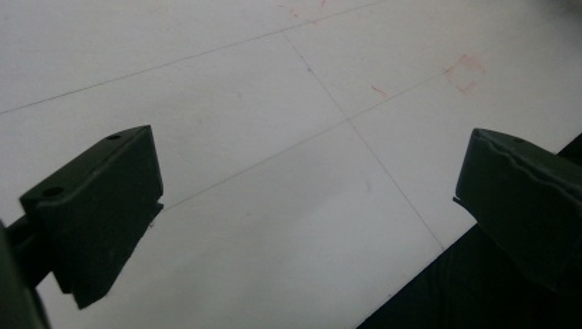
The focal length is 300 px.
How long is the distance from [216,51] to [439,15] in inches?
8.93

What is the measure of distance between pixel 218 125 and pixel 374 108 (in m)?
0.116

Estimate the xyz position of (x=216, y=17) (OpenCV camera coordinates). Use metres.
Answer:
(-0.058, -0.114, 0.229)

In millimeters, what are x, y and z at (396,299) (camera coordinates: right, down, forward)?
(60, 78, 171)

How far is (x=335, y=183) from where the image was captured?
0.193m

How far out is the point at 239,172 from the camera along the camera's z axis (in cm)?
18.2

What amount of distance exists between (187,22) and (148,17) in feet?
0.088

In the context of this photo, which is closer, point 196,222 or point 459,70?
point 196,222

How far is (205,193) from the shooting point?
171mm

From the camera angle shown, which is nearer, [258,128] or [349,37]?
[258,128]

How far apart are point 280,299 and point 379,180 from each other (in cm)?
10.0

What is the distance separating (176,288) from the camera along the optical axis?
0.148m

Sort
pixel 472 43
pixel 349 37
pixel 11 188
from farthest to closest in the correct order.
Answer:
1. pixel 472 43
2. pixel 349 37
3. pixel 11 188

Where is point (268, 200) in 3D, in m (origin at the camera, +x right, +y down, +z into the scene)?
(-0.014, 0.022, 0.178)

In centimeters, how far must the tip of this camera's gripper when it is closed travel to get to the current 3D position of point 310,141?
9.5

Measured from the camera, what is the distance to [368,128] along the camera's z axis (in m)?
0.218

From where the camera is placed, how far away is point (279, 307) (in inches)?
6.11

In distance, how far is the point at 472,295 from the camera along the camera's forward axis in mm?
181

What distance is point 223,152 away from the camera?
18.4cm

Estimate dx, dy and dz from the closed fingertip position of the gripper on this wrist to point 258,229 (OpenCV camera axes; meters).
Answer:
(-0.023, 0.042, 0.062)

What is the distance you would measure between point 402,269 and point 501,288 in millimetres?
66

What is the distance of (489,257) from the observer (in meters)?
0.194

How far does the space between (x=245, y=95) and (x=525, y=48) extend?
0.978ft

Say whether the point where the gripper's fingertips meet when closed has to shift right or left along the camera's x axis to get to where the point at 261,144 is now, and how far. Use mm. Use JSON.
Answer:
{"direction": "left", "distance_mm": 24}

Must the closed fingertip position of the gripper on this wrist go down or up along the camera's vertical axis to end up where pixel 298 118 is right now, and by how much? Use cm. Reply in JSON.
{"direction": "up", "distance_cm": 2.7}

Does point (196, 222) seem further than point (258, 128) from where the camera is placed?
No

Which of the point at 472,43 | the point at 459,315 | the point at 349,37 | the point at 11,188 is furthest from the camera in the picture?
the point at 472,43
